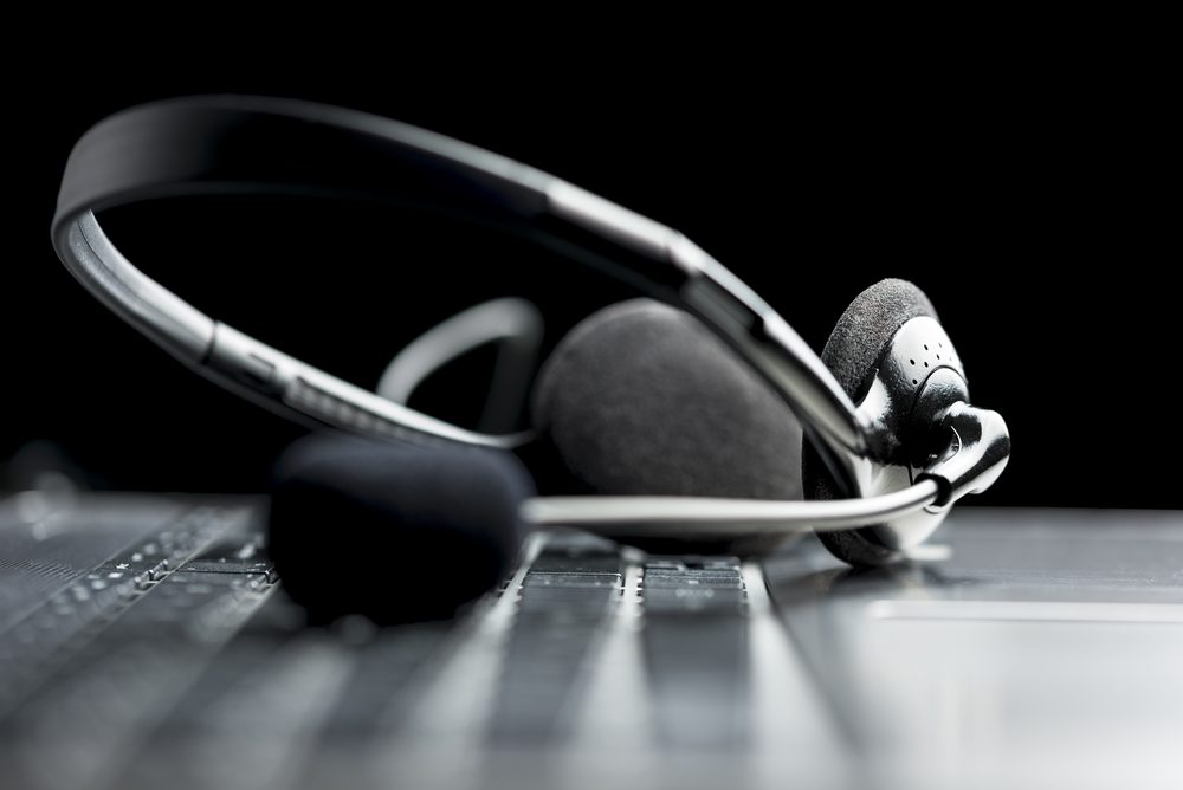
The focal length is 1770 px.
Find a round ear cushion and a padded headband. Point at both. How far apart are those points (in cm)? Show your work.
Round ear cushion: pixel (855, 381), depth ≈ 34.0 cm
Padded headband: pixel (401, 179), depth ≈ 27.3 cm
Offset in the image plane ≈ 8.6 cm
Depth offset = 34.0 − 27.3 = 6.7 cm
Straight-line distance = √(offset in the image plane² + depth offset²) = √(8.6² + 6.7²) = 10.9 cm
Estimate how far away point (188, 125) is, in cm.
27.4
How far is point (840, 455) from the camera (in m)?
0.327
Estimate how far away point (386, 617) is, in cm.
30.1
